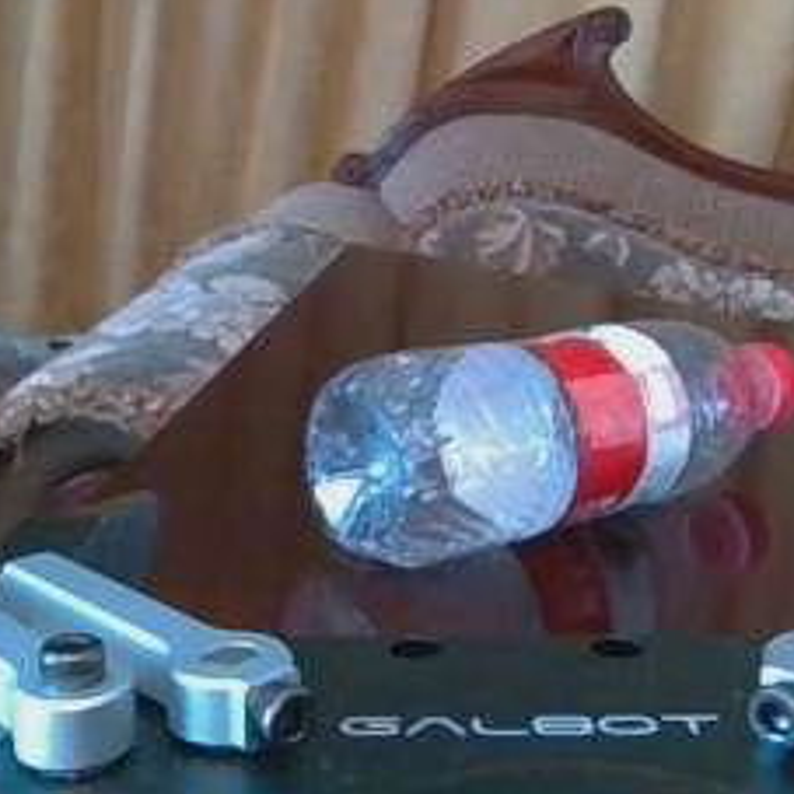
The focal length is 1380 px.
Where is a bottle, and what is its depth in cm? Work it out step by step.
Position in the image: (533, 431)
Edges: (535, 338), (573, 527)
Size in the image = √((573 − 535)² + (527 − 338)²) = 193 px
Real size ≈ 6.0 cm
Distance from the camera = focal length × real size / size in the image = 1380 × 6.0 / 193 = 42.9 cm
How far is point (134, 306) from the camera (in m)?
1.29
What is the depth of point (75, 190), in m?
2.60
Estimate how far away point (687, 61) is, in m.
2.40
